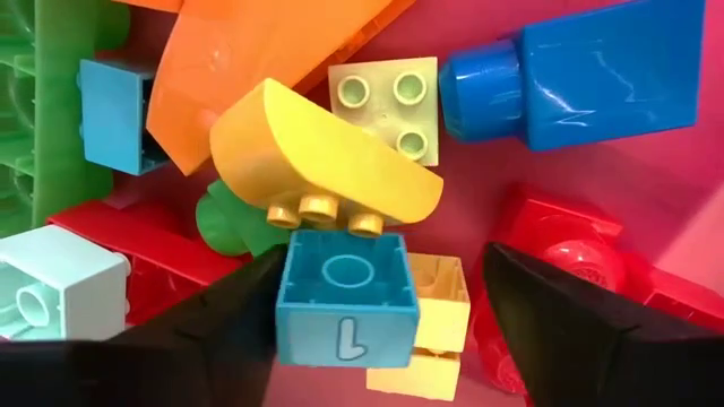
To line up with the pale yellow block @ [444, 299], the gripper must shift right.
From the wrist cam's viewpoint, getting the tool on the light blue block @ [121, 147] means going up.
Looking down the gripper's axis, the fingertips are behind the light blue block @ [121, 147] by 1.6 cm.
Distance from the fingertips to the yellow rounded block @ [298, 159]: 4.5 cm.
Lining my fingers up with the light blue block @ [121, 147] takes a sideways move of 8.4 cm left.
